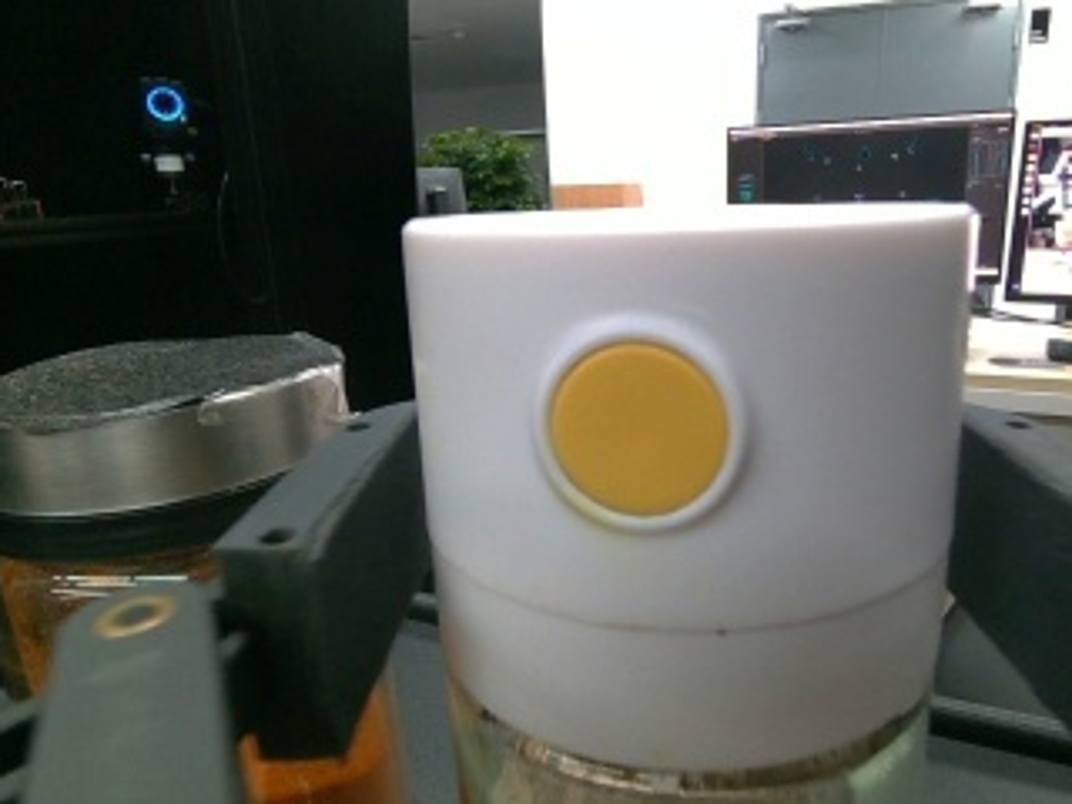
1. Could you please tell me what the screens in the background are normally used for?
They are normally used for displaying information from a computer.
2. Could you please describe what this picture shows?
A dark gripper's jaws are on either side of a clear container with a white lid and a round yellow button, with a metal-lidded jar of orange contents to the left and screens and a green plant in the background.
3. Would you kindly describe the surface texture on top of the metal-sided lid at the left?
The top of that lid has a dark grey, grainy and speckled surface.
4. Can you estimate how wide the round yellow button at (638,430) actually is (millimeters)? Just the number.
15
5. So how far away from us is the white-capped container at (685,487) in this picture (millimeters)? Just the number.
62
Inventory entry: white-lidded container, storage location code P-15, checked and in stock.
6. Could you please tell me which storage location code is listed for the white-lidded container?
The listed storage location code is P-15.
